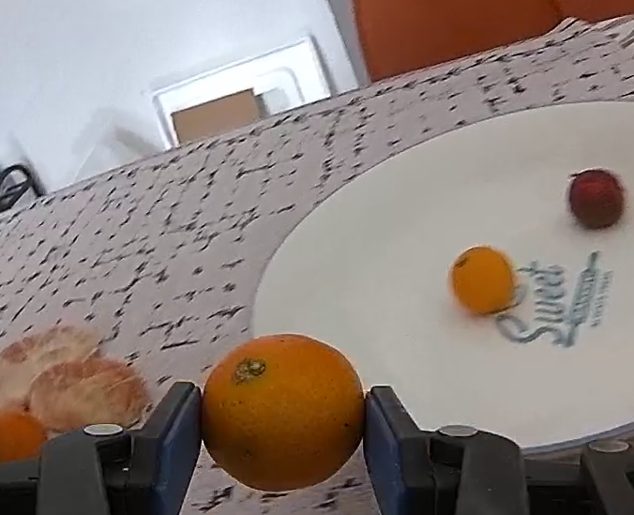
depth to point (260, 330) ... 0.245 metres
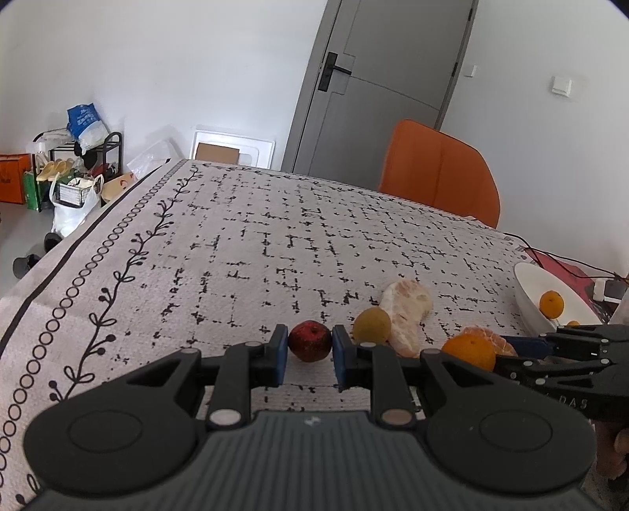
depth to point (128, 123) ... 1.345 metres
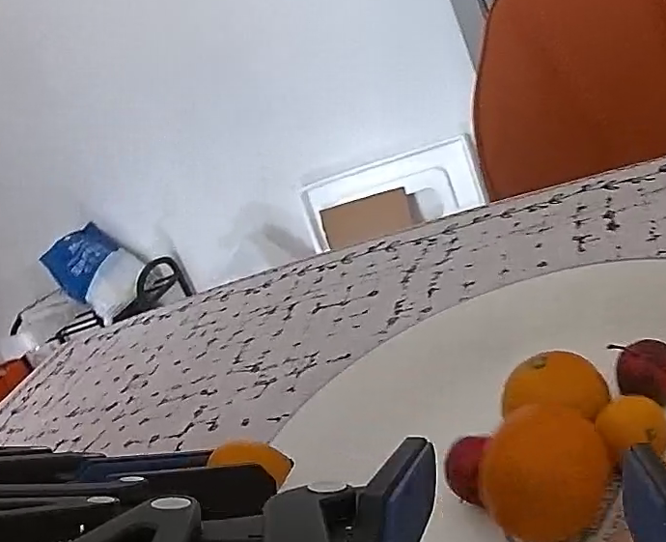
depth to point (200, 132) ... 1.981 metres
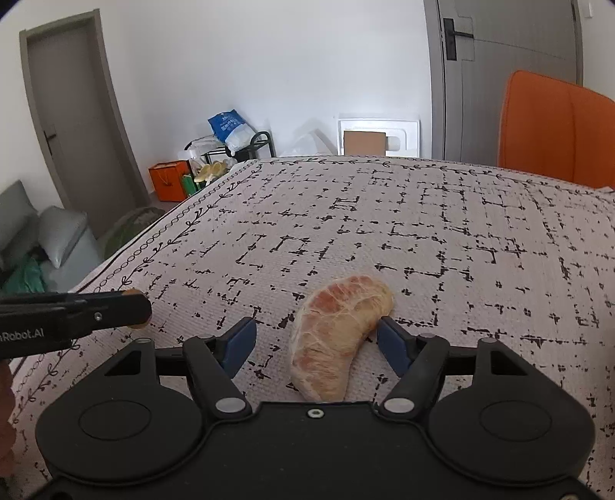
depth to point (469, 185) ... 0.296 metres
